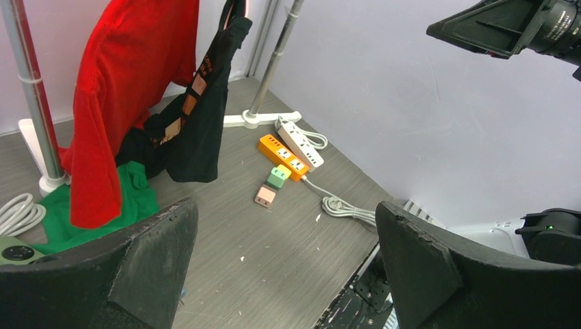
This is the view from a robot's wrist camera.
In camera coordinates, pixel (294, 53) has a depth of 38.4 inches.
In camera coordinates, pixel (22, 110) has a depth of 23.7 inches.
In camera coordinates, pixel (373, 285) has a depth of 26.6 inches.
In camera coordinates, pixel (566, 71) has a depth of 23.6 inches.
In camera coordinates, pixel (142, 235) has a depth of 3.6 inches.
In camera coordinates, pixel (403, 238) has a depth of 4.3 inches.
